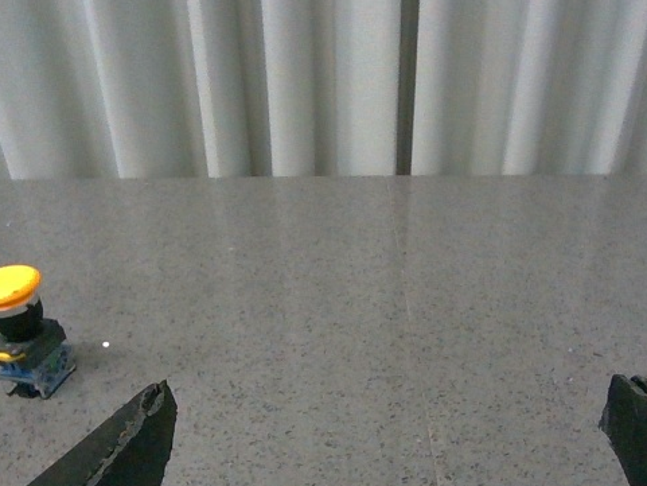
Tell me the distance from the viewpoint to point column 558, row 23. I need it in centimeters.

Around 61.6 centimeters.

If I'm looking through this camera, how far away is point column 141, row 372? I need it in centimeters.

It's about 35.4 centimeters away.

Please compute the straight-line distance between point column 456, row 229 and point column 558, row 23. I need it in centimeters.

Approximately 28.2 centimeters.

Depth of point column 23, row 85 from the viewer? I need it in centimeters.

Roughly 67.0 centimeters.

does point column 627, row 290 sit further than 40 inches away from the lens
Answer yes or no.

no

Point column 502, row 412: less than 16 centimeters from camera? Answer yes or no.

no

